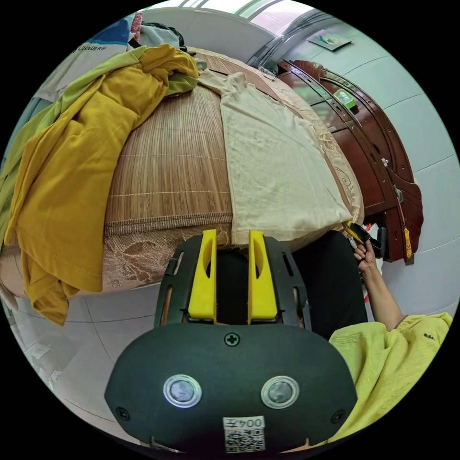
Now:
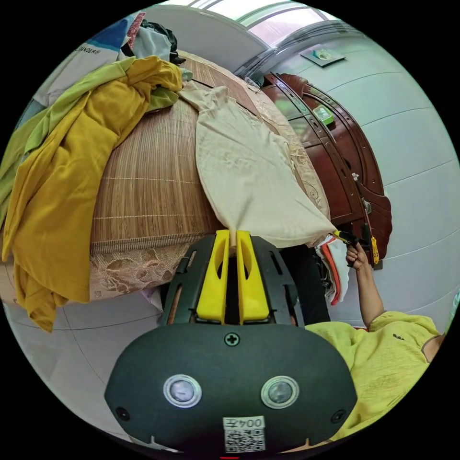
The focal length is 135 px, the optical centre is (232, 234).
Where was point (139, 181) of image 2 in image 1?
[163, 157]
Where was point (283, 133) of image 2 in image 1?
[307, 118]
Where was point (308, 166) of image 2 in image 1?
[337, 151]
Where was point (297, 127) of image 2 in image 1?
[320, 112]
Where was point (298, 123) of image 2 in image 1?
[320, 108]
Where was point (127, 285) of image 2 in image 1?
[149, 273]
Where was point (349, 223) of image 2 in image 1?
[382, 212]
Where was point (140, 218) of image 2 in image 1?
[165, 195]
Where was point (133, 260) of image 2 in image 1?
[156, 243]
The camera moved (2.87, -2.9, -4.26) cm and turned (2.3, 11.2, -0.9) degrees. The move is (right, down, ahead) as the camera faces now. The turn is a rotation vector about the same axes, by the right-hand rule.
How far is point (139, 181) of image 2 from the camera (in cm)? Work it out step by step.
Match in image 1: (163, 157)
Lens distortion: too large to triangulate
Estimated depth ≈ 23.4 cm
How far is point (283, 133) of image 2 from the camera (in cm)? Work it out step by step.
Match in image 1: (307, 118)
Lens distortion: too large to triangulate
Estimated depth ≈ 108.0 cm
